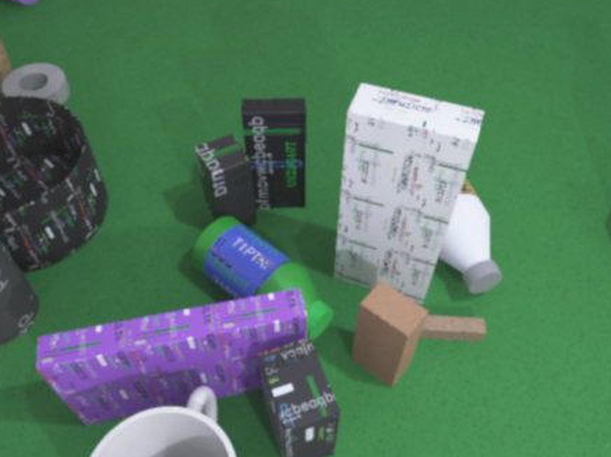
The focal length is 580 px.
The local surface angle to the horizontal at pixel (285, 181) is 90 degrees.
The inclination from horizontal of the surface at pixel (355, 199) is 90 degrees.
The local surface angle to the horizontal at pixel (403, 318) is 0 degrees.
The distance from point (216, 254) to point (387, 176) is 16.3 centimeters.
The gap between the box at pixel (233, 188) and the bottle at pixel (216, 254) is 1.0 centimeters.
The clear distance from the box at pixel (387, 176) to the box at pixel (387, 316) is 4.6 centimeters.
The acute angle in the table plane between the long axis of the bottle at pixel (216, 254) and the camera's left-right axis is 41 degrees.
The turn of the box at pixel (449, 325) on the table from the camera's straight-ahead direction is 87 degrees.
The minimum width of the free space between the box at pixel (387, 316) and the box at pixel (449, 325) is 1.9 centimeters.
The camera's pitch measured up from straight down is 38 degrees.
